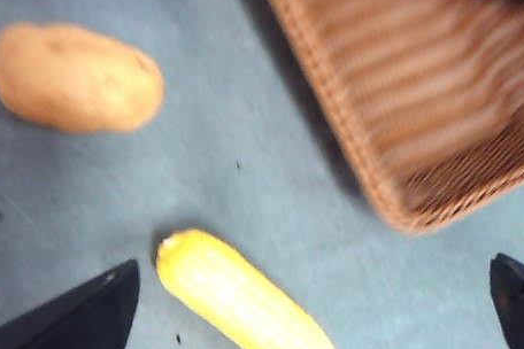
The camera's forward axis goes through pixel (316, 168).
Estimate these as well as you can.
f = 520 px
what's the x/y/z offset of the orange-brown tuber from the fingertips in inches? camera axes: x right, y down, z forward (-5.2, -3.0, 6.2)
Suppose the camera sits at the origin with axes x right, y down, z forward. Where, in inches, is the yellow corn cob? (-1.6, 3.2, 11.9)
